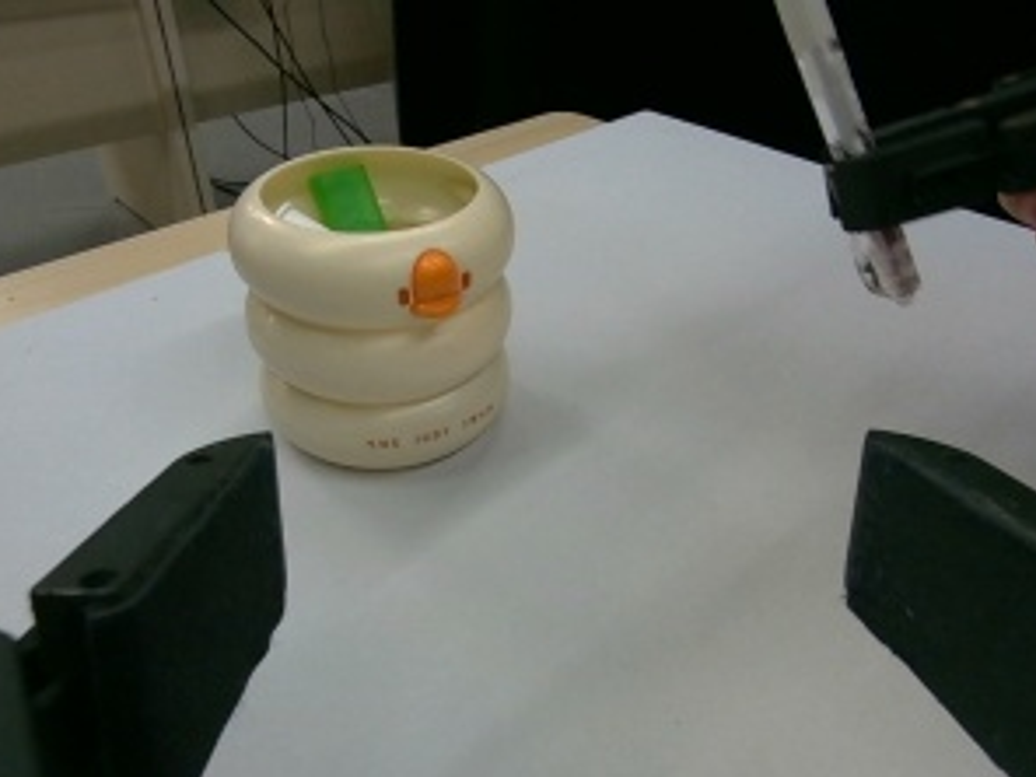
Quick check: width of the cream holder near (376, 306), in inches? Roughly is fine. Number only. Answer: 4
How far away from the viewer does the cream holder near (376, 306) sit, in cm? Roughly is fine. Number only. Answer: 24
